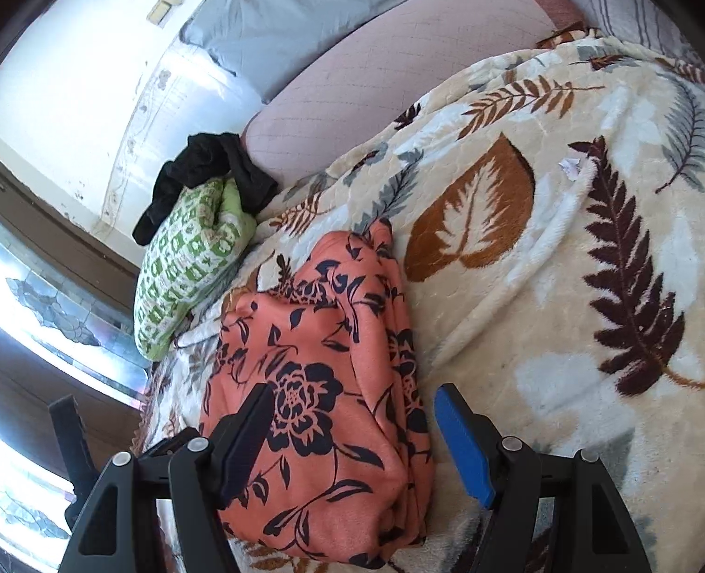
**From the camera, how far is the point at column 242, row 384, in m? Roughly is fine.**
0.23 metres

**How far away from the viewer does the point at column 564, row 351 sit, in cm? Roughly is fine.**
12 centimetres

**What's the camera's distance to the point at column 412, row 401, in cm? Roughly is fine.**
16 centimetres

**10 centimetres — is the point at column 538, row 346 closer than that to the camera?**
Nope

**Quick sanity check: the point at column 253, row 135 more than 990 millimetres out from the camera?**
Nope

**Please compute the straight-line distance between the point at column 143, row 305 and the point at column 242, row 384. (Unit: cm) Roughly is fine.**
53 centimetres

